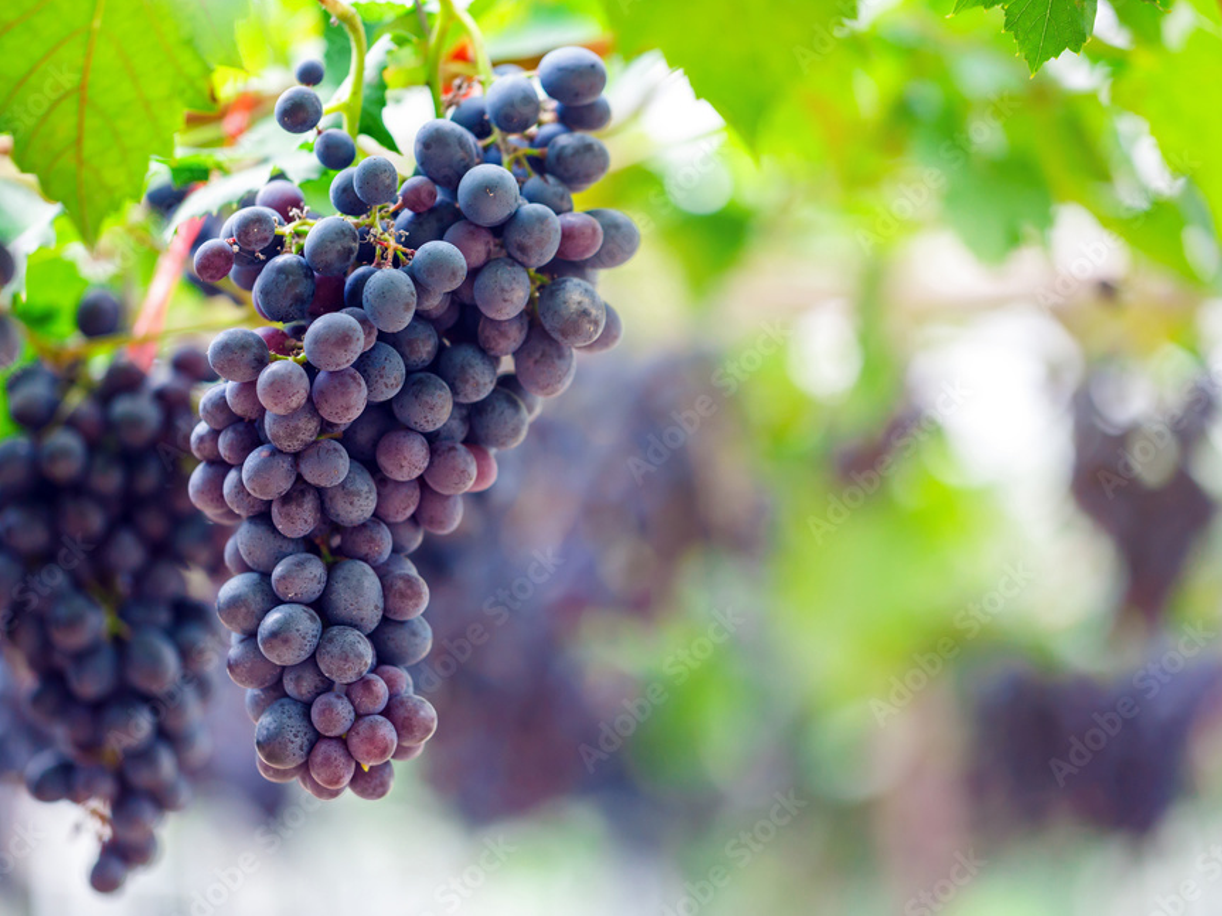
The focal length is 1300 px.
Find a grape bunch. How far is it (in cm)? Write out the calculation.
Location: (388, 394)
Edges: (264, 768), (501, 77)
Span in the image = √((501 - 264)² + (768 - 77)²) = 731 px
True span ≈ 22.0 cm
Distance from the camera = focal length · true span / span in the image = 1300 · 22.0 / 731 = 39.1 cm
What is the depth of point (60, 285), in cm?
55.9
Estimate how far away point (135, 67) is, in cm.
40.8
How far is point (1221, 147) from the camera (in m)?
0.54
